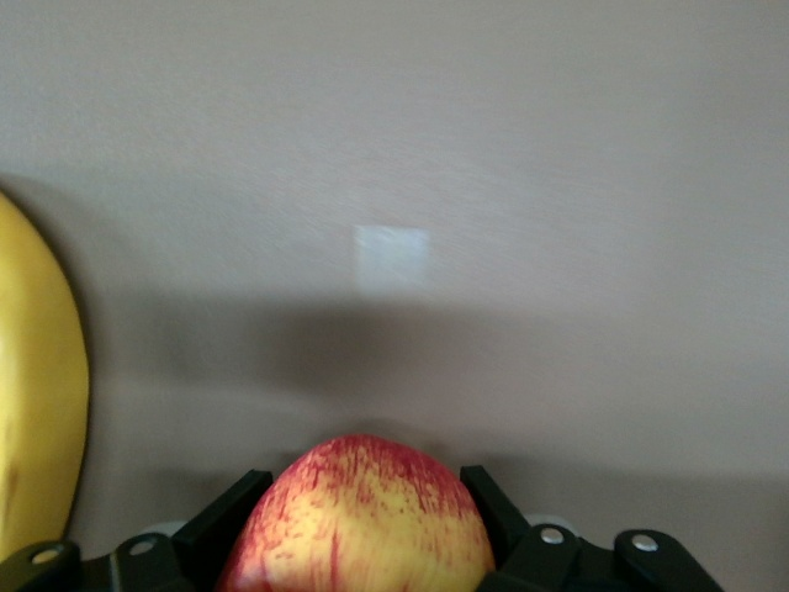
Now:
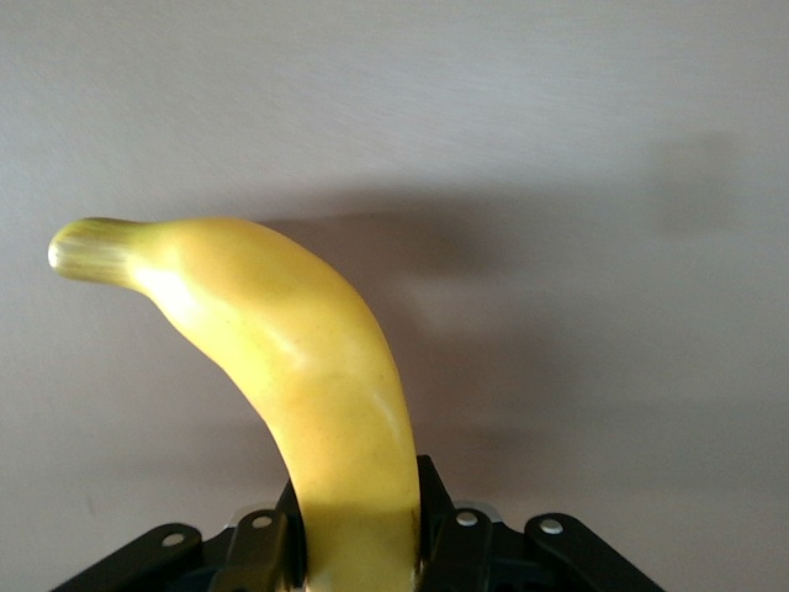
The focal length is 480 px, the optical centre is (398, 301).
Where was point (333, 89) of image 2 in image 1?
[89, 122]
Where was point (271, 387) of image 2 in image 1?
out of view
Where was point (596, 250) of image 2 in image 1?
[305, 313]
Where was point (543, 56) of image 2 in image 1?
[277, 137]
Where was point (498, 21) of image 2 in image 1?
[244, 102]
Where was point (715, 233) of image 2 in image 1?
[410, 317]
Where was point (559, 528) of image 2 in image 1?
on the gripper
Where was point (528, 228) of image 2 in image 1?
[247, 281]
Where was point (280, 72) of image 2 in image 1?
[42, 95]
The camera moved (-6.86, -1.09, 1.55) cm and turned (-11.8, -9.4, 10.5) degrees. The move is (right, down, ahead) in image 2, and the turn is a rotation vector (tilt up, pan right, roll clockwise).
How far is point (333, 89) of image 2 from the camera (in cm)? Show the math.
In image 1: (89, 122)
Lens distortion: small
Without the rotation = (89, 122) rotated by (11.8, 9.4, -10.5) degrees = (134, 77)
Disparity in x = 134 - 333 = -199 px
Pixels from centre = 134 - 398 = -264 px
Depth = (focal length * move right - pixels from centre * move ahead) / disparity = (480 * (-6.86) - (-264) * 1.55) / (-199) = (-3292.8 - (-409.2)) / (-199) = -2883.6 / (-199) = 14.5 cm
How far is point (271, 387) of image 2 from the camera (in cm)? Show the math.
In image 1: out of view, so can't triangulate
Estimated depth ≈ 11.1 cm
